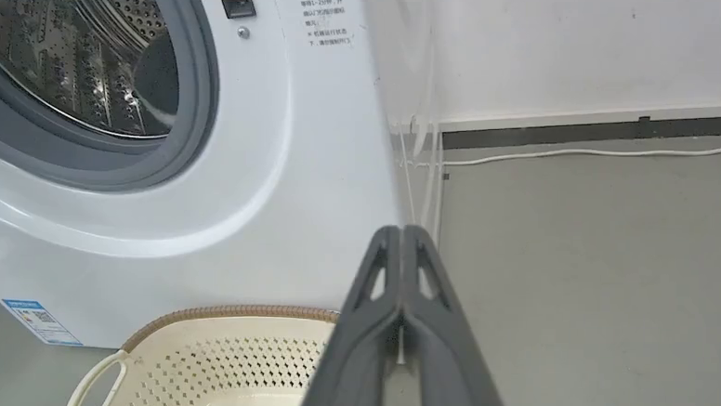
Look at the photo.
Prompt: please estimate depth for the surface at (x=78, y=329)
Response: About 66.8 cm.

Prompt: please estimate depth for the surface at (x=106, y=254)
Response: About 53.3 cm.

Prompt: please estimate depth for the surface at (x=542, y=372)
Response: About 56.2 cm.

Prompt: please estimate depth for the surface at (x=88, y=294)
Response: About 59.7 cm.

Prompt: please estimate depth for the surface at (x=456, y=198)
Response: About 85.7 cm.

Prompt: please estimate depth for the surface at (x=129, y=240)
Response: About 53.2 cm.

